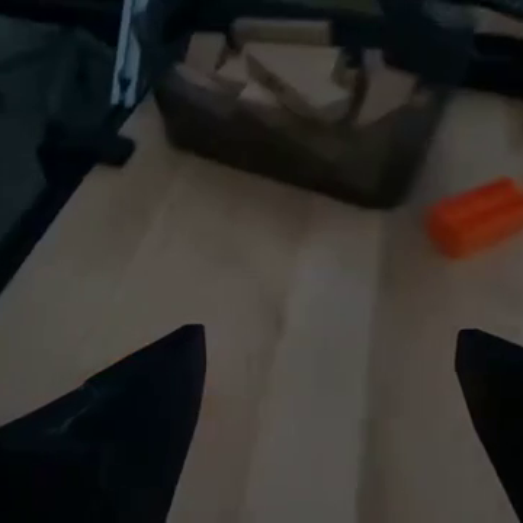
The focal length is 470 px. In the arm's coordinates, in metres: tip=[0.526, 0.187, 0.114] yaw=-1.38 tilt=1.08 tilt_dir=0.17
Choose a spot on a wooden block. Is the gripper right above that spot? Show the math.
Wooden block: at (253, 29)
Where the gripper would land: (306, 490)
Gap right in the picture: about -0.039 m
Gap up in the picture: about 0.309 m
Picture right, in the arm's axes = (cos(yaw), sin(yaw)) = (cos(-1.38), sin(-1.38)) = (0.190, -0.982)
Picture up, in the arm's axes = (-sin(yaw), cos(yaw)) = (0.982, 0.190)
Move = gap right * picture right + gap up * picture up = -0.039 * (0.190, -0.982) + 0.309 * (0.982, 0.190) = (0.296, 0.097) m
Goal = tip + move = (0.526, 0.187) + (0.296, 0.097) = (0.822, 0.284) m
Length of the move = sqrt(0.296^2 + 0.097^2) = 0.311 m
Lined up (within 0.02 m)? 0.311 >= 0.02, so no
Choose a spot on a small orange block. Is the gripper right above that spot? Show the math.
Small orange block: at (480, 217)
Where the gripper would land: (306, 490)
Gap right in the picture: about 0.105 m
Gap up in the picture: about 0.150 m
Picture right, in the arm's axes = (cos(yaw), sin(yaw)) = (cos(-1.38), sin(-1.38)) = (0.190, -0.982)
Picture up, in the arm's axes = (-sin(yaw), cos(yaw)) = (0.982, 0.190)
Move = gap right * picture right + gap up * picture up = 0.105 * (0.190, -0.982) + 0.150 * (0.982, 0.190) = (0.167, -0.075) m
Goal = tip + move = (0.526, 0.187) + (0.167, -0.075) = (0.693, 0.112) m
Length of the move = sqrt(0.167^2 + (-0.075)^2) = 0.183 m
Lined up (within 0.02 m)? 0.183 >= 0.02, so no
